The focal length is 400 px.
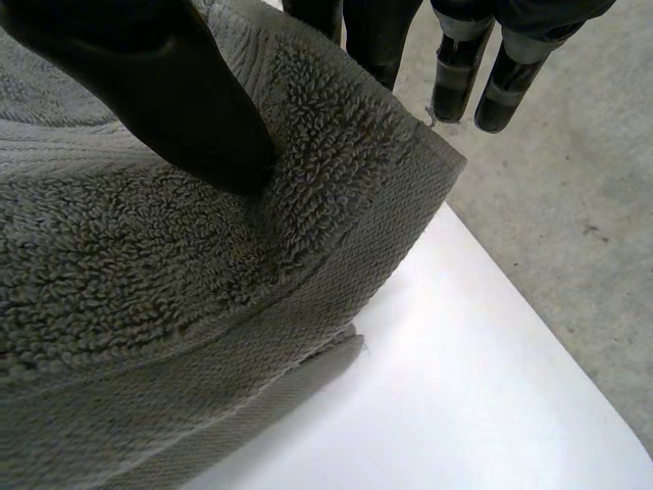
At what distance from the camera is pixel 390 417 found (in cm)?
18.9

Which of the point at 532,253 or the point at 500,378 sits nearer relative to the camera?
the point at 500,378

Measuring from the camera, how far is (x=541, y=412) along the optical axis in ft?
1.011

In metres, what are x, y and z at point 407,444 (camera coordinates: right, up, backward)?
(0.039, -0.094, -0.185)

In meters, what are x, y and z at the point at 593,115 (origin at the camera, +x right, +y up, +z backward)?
(0.298, 0.139, -0.439)

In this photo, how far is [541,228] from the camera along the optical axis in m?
0.479

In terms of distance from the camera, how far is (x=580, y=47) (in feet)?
1.440

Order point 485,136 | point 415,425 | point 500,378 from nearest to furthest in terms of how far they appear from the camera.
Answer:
point 415,425 → point 500,378 → point 485,136

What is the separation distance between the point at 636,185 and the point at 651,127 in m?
0.060

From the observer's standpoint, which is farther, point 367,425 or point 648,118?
point 648,118

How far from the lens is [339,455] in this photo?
15.6cm

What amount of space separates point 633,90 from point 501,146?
0.136 metres

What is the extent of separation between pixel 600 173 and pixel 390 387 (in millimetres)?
391

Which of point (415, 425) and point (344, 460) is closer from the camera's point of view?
point (344, 460)

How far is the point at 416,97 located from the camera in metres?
0.547

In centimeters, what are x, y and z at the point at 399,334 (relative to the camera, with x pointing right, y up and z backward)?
(4.6, -5.6, -24.2)

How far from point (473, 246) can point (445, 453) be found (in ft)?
1.085

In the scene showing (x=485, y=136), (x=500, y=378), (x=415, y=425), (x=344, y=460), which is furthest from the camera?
(x=485, y=136)

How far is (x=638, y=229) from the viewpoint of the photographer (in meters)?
0.427

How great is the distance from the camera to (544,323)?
0.486 meters

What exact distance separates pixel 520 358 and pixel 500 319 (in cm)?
4.3

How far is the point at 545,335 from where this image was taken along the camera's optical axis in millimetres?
452

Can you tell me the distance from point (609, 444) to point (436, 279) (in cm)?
23.1
